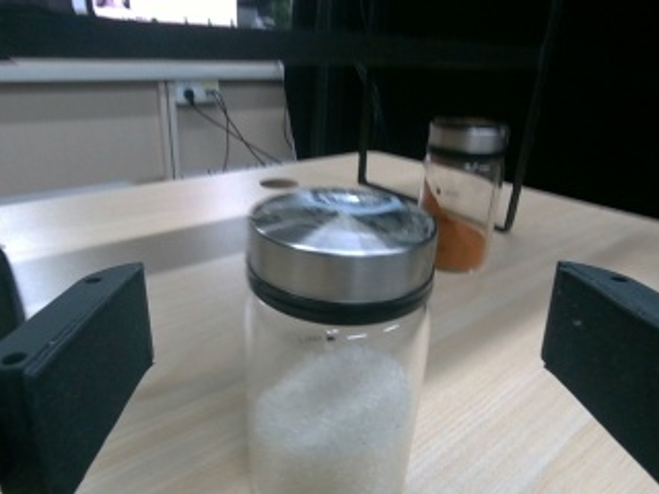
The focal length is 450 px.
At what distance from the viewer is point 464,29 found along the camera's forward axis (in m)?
1.205

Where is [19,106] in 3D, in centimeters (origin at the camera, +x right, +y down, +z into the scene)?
(-86.8, -39.5, 120.6)

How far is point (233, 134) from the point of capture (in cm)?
165.7

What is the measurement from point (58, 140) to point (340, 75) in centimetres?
87.5

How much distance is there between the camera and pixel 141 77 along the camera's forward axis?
1375mm

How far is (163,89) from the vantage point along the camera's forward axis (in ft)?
4.711

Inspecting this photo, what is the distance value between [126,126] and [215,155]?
329 millimetres

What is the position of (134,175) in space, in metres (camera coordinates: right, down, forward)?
(-0.655, -0.239, 1.474)

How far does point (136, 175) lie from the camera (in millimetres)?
1478

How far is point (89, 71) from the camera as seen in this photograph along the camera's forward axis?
4.187ft

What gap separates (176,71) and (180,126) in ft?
0.589

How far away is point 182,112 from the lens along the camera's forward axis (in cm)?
150.7

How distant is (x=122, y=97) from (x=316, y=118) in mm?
618

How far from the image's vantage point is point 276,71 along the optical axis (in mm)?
1691

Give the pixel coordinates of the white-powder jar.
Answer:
(338, 340)
